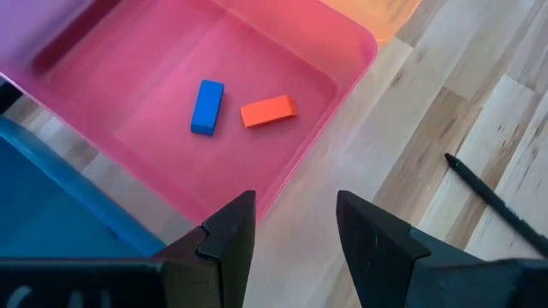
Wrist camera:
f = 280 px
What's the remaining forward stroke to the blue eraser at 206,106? 15.3 centimetres
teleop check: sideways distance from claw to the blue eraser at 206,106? 7.3 centimetres to the left
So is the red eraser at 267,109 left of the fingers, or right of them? left
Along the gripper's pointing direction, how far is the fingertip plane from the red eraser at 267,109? 15.3 centimetres
